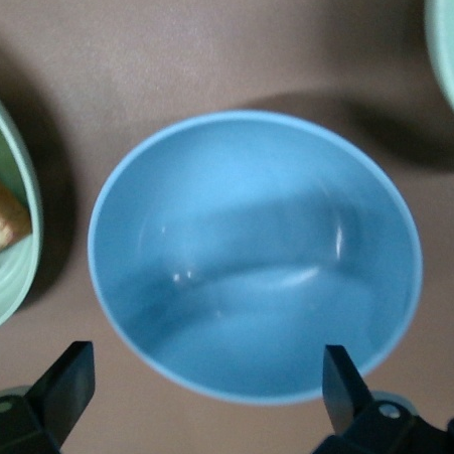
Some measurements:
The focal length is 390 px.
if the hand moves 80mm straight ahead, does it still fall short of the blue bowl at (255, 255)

nope

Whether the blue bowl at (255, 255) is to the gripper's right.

yep

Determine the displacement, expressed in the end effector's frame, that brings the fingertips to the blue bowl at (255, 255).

right 22mm, then up 38mm, then forward 48mm

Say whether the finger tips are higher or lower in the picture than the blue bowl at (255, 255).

lower

